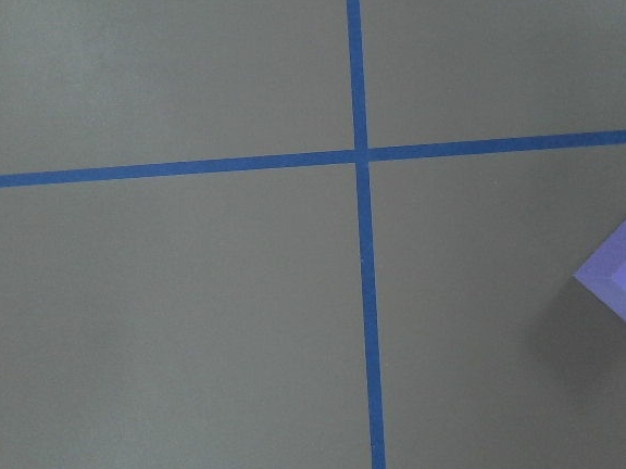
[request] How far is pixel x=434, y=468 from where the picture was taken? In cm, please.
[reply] Pixel x=434, y=468 sits 35.9 centimetres from the camera.
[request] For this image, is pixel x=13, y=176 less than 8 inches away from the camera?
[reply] nope
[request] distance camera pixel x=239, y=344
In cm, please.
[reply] Pixel x=239, y=344 lies at roughly 38.1 centimetres from the camera.
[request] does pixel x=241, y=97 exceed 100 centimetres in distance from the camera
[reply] nope
